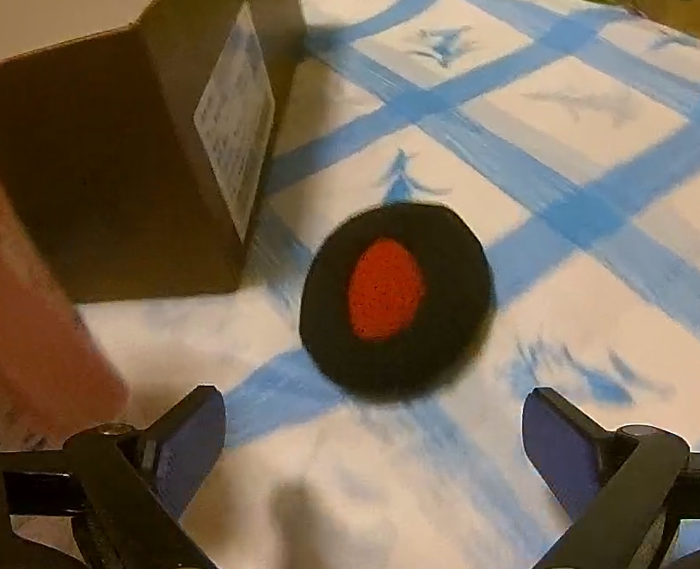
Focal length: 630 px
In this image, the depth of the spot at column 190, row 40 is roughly 216 mm.
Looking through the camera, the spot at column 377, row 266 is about 239 mm away.
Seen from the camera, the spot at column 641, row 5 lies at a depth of 369 mm.
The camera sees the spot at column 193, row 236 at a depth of 238 mm.
